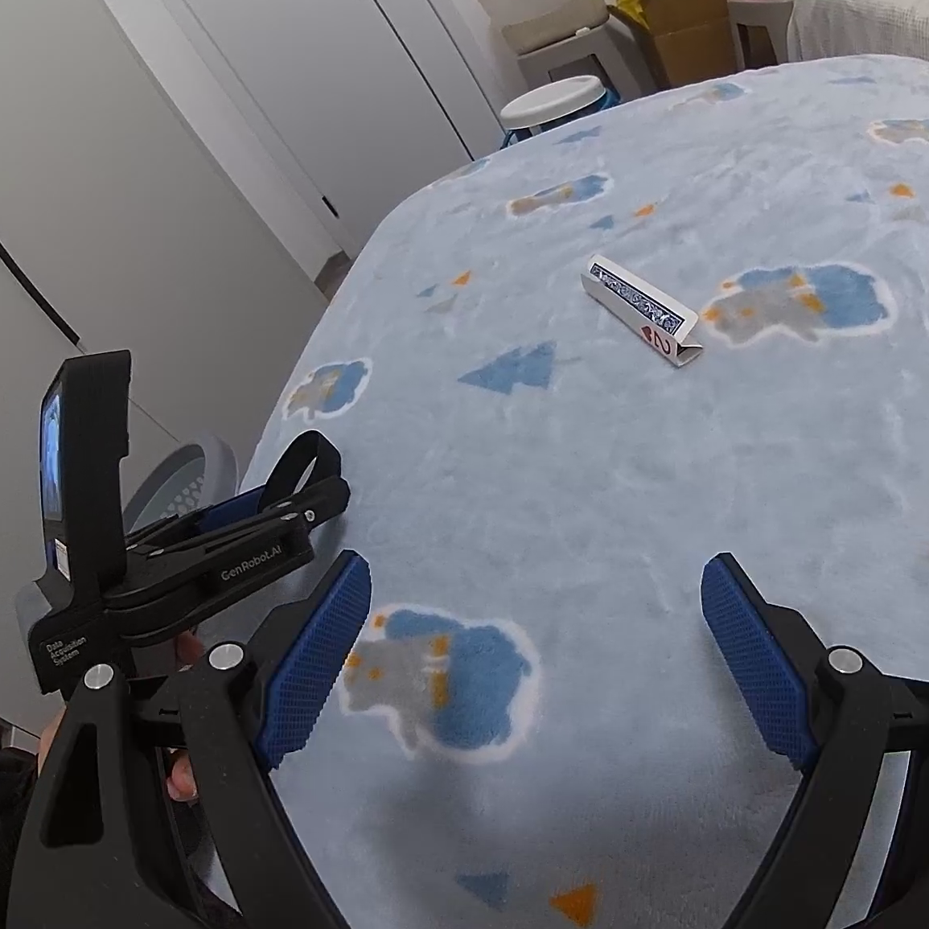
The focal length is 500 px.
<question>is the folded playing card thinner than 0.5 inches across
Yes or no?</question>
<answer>No</answer>
